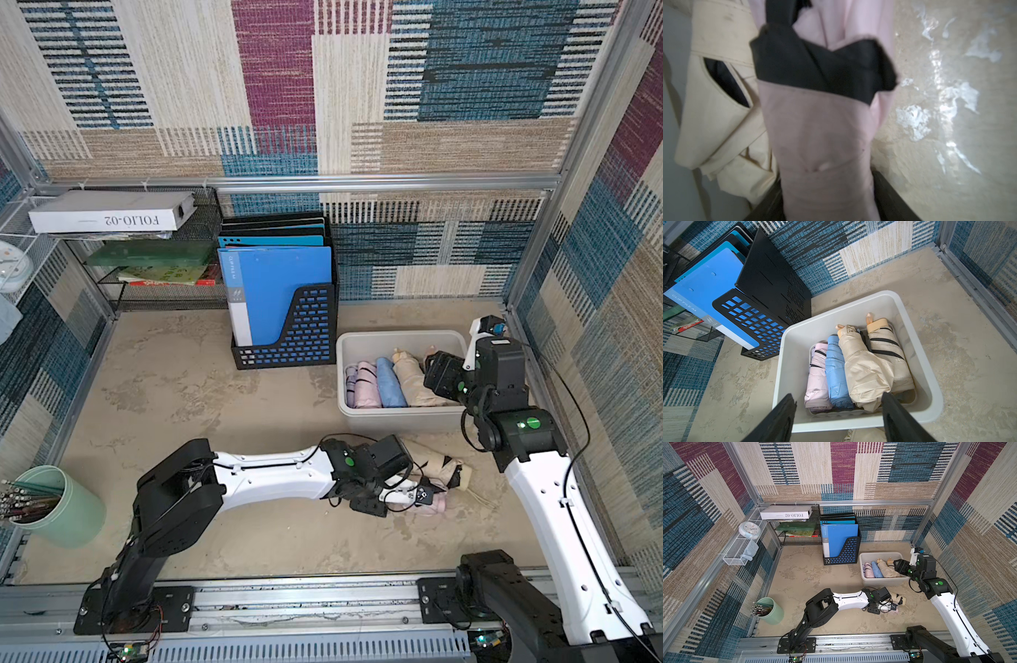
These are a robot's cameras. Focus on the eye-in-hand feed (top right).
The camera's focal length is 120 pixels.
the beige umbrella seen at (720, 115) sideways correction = left 59mm
